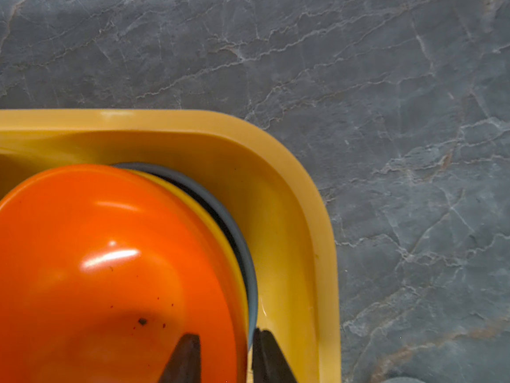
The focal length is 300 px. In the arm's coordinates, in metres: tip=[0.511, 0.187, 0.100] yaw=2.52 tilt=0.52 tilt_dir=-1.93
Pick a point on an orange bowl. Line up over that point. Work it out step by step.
Orange bowl: pixel (68, 232)
Spot straight below the gripper: (220, 345)
Error right in the picture ≈ -0.062 m
Error up in the picture ≈ 0.031 m
Picture right, in the arm's axes = (cos(yaw), sin(yaw)) = (cos(2.52), sin(2.52)) = (-0.813, 0.582)
Picture up, in the arm's axes = (-sin(yaw), cos(yaw)) = (-0.582, -0.813)
Move = error right · picture right + error up · picture up = -0.062 · (-0.813, 0.582) + 0.031 · (-0.582, -0.813) = (0.032, -0.061) m
Target = tip + move = (0.511, 0.187) + (0.032, -0.061) = (0.543, 0.126) m
Distance to move = √(0.032² + (-0.061)²) = 0.069 m
Lined up before the move (within 0.02 m)? 0.069 ≥ 0.02, so no
